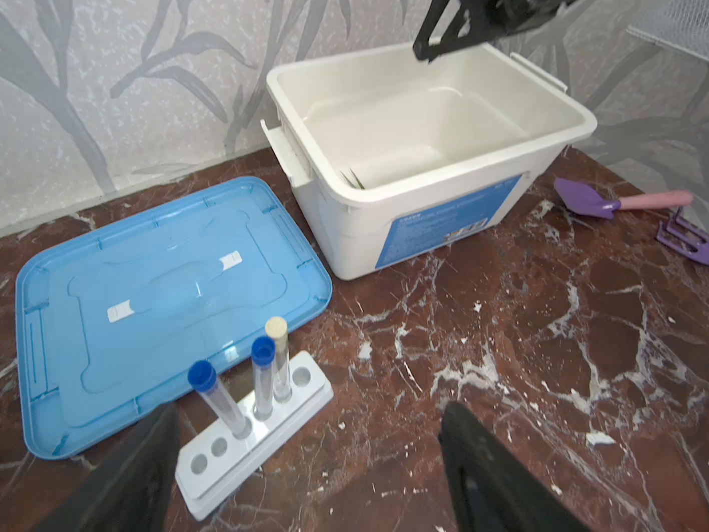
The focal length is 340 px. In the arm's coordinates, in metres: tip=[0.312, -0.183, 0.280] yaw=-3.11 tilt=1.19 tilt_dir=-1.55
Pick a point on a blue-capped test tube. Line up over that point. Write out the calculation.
Blue-capped test tube: pixel (203, 378)
Going straight down, the gripper lands at: (297, 509)
Gap right in the image ≈ -0.059 m
Gap up in the image ≈ 0.049 m
Image right, in the arm's axes = (cos(yaw), sin(yaw)) = (cos(-3.11), sin(-3.11)) = (-1.000, -0.032)
Image up, in the arm's axes = (-sin(yaw), cos(yaw)) = (0.032, -1.000)
Move = gap right * image right + gap up * image up = -0.059 * (-1.000, -0.032) + 0.049 * (0.032, -1.000) = (0.061, -0.047) m
Target = tip + move = (0.312, -0.183) + (0.061, -0.047) = (0.373, -0.230) m
Length of the move = sqrt(0.061^2 + (-0.047)^2) = 0.077 m
Already lined up (within 0.02 m)? 0.077 >= 0.02, so no
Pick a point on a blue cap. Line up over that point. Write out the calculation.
Blue cap: pixel (263, 347)
Going straight down, the gripper lands at: (297, 509)
Gap right in the image ≈ -0.025 m
Gap up in the image ≈ 0.068 m
Image right, in the arm's axes = (cos(yaw), sin(yaw)) = (cos(-3.11), sin(-3.11)) = (-1.000, -0.032)
Image up, in the arm's axes = (-sin(yaw), cos(yaw)) = (0.032, -1.000)
Move = gap right * image right + gap up * image up = -0.025 * (-1.000, -0.032) + 0.068 * (0.032, -1.000) = (0.027, -0.067) m
Target = tip + move = (0.312, -0.183) + (0.027, -0.067) = (0.339, -0.250) m
Length of the move = sqrt(0.027^2 + (-0.067)^2) = 0.072 m
Already lined up (within 0.02 m)? 0.072 >= 0.02, so no
